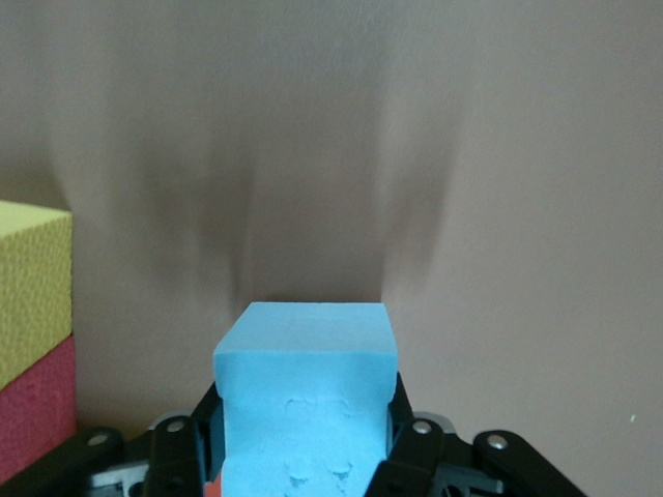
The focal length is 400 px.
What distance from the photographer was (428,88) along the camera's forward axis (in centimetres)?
16.4

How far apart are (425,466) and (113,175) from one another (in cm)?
16.1

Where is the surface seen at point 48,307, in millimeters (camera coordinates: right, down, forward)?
(-119, 22, 165)

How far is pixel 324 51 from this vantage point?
159mm

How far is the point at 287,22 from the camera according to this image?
0.510ft

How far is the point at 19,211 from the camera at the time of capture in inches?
6.34

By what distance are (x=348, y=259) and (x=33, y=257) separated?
125 mm

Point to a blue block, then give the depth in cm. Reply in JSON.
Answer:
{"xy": [307, 399], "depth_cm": 13.1}

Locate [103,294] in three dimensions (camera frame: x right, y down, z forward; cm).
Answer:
(-10.6, 1.9, 18.3)

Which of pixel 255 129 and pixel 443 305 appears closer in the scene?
pixel 255 129

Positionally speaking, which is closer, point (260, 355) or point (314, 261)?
point (260, 355)

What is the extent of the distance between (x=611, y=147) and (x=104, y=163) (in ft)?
0.716

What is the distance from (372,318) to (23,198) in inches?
6.17

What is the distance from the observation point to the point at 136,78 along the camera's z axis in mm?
159

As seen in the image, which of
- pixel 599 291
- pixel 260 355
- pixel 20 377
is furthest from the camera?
pixel 599 291

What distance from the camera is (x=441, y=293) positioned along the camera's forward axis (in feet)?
0.620

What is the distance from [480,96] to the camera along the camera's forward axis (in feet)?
0.545

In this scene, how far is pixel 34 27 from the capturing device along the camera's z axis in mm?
153
